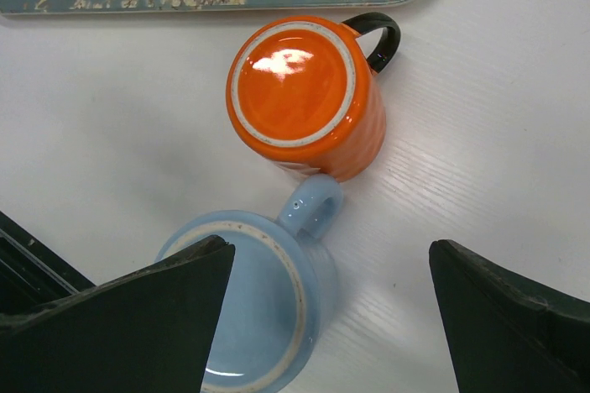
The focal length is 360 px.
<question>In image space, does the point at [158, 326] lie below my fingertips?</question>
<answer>Yes.</answer>
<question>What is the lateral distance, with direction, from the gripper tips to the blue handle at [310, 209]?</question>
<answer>Left 12 mm.</answer>
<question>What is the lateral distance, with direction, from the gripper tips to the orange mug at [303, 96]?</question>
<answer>Left 15 mm.</answer>
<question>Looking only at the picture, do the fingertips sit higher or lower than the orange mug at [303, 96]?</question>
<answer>Lower.</answer>
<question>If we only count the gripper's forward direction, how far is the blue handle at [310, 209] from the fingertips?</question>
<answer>45 mm.</answer>
